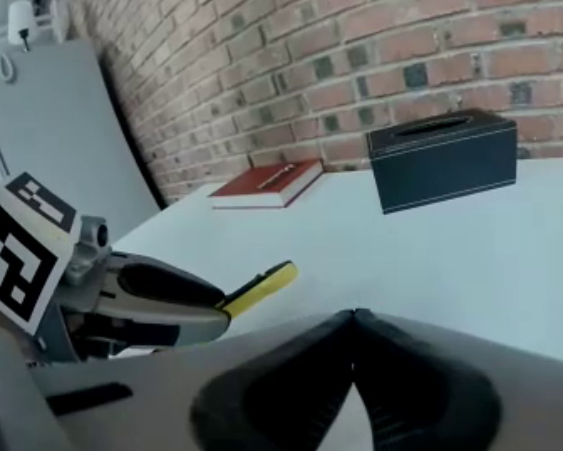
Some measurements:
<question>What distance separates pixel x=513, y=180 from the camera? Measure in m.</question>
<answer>Around 0.245 m</answer>
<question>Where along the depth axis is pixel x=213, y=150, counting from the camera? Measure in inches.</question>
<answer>Around 31.1 in</answer>
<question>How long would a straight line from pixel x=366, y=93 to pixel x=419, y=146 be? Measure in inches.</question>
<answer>Around 8.4 in</answer>
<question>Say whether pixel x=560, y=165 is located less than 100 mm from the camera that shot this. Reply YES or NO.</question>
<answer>NO</answer>
